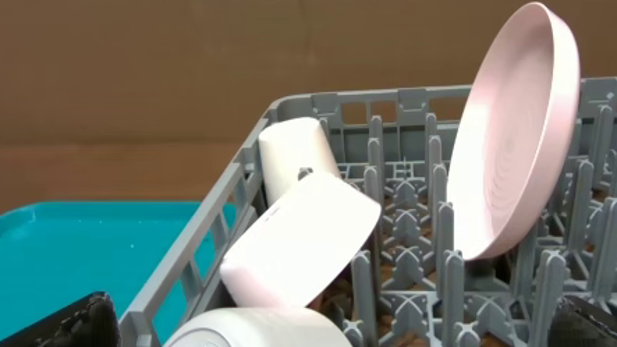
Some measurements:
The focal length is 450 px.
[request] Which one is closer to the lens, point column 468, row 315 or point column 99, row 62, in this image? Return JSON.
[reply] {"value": "point column 468, row 315"}
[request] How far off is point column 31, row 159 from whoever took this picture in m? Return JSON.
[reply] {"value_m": 0.718}
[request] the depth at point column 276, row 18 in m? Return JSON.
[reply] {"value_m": 0.579}
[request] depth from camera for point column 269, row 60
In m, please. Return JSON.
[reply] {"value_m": 0.611}
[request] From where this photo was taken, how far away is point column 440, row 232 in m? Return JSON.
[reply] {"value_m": 0.295}
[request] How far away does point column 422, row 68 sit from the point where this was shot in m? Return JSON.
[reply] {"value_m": 0.570}
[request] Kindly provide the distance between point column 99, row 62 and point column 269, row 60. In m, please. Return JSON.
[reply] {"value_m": 0.263}
